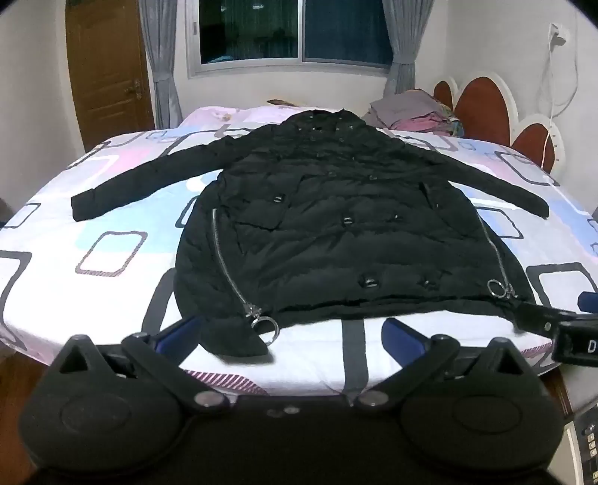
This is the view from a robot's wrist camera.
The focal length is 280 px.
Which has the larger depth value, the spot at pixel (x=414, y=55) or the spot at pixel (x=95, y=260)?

spot at pixel (x=414, y=55)

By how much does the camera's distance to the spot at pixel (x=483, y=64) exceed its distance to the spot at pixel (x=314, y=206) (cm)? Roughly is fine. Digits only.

78

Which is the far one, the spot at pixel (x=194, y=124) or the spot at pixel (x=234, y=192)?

spot at pixel (x=194, y=124)

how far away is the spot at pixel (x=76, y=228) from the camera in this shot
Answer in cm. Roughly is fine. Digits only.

42

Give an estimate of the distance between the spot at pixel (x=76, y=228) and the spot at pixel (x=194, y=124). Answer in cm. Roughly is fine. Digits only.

109

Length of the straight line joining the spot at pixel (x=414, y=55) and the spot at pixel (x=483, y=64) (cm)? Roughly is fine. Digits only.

62

